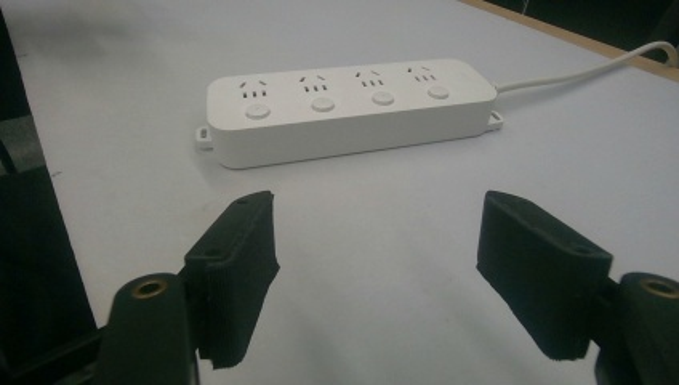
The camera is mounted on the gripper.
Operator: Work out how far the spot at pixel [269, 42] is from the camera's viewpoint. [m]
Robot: 0.363 m.
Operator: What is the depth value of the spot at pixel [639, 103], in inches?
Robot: 12.0 in.
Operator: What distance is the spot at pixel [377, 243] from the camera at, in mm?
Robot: 191 mm.
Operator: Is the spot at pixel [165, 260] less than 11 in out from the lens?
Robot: Yep.
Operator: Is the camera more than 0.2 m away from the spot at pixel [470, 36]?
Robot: Yep.
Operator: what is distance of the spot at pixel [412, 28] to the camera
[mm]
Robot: 405 mm.
